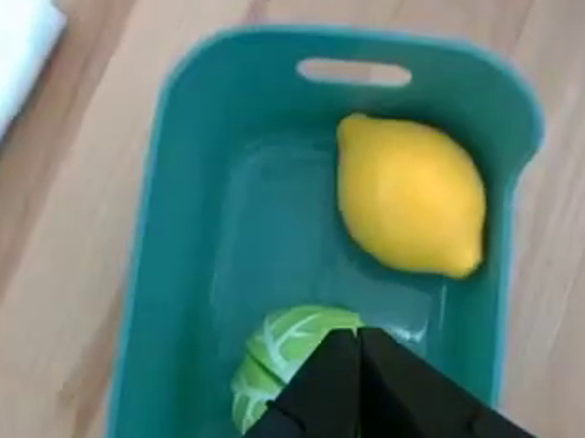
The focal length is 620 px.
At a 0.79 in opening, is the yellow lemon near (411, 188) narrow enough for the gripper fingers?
No.

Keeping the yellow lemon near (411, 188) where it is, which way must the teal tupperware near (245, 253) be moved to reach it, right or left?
right

